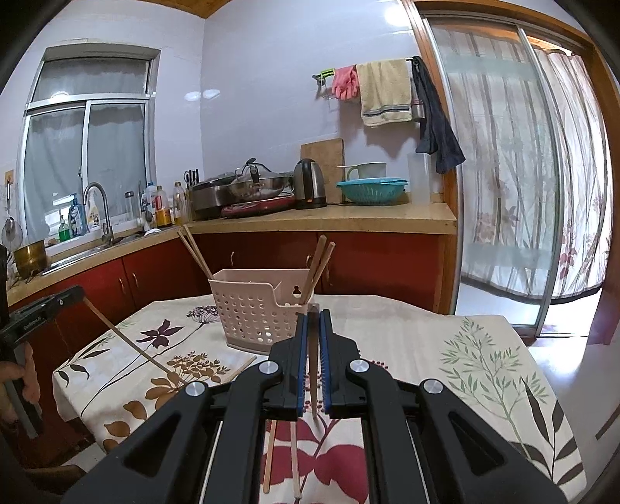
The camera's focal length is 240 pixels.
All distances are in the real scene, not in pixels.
The estimated distance from point (422, 152) to point (437, 275) is 0.599 m.
The camera is separated from point (250, 379) by 0.071 m.
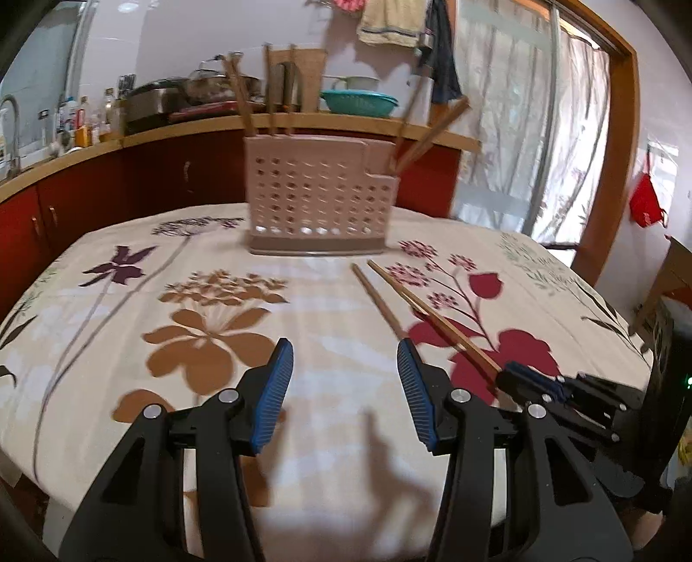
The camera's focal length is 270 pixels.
The estimated distance from point (491, 245) to point (452, 346) is 0.305 m.
The camera is separated from point (470, 66) by 0.974 m.
